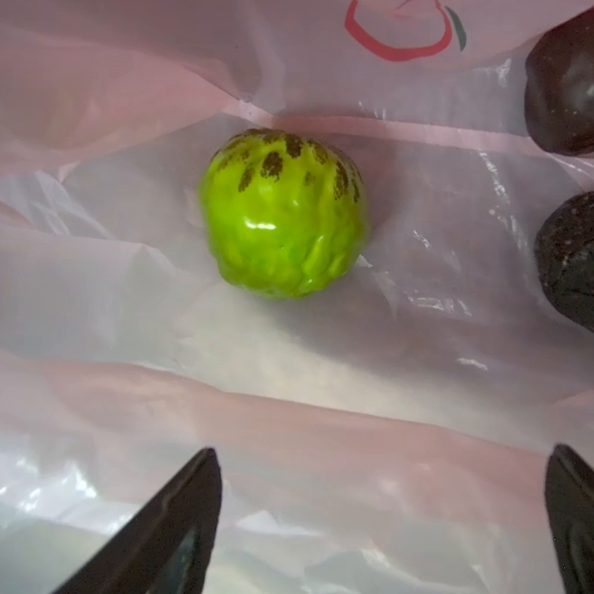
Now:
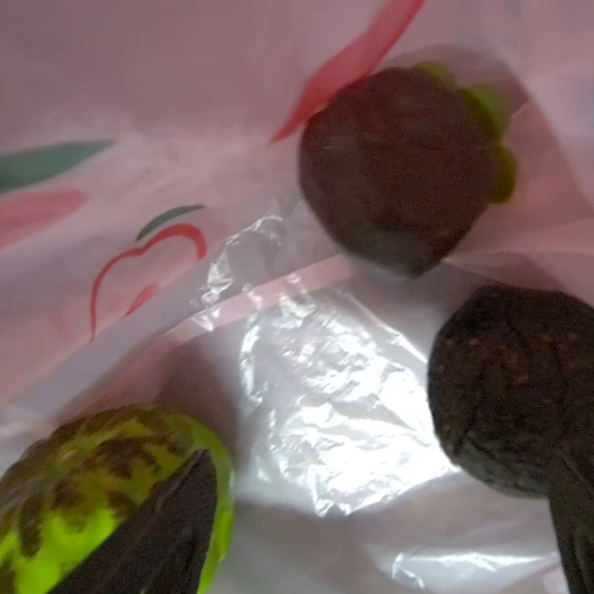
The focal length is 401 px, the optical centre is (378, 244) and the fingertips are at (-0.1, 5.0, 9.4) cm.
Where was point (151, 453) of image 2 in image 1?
[347, 182]
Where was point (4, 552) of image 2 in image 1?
[273, 148]
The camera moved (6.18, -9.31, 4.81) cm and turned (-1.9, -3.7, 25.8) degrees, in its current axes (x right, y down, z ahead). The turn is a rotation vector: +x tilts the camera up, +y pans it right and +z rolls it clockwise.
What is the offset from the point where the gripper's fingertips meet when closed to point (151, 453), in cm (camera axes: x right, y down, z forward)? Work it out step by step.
In image 1: (347, 182)
Lens distortion: small
Without the rotation = (347, 182) rotated by (1.9, 3.7, -25.8) degrees = (345, 183)
Disparity in y = 183 - 453 = -270 px
Pixels from centre = 183 - 244 = -61 px
Depth = (focal length * move down - pixels from centre * move ahead) / disparity = (401 * (-9.31) - (-61) * 4.81) / (-270) = (-3733.31 - (-293.41)) / (-270) = -3439.9 / (-270) = 12.7 cm
Right of the camera ~ -7.2 cm
Down from the camera ~ 6.2 cm
Offset = (right, down, depth) - fingertips = (-7.2, 6.2, 12.7) - (-0.1, 5.0, 9.4) = (-7.1, 1.2, 3.3) cm
If I closed now, would that point be between the fingertips? no
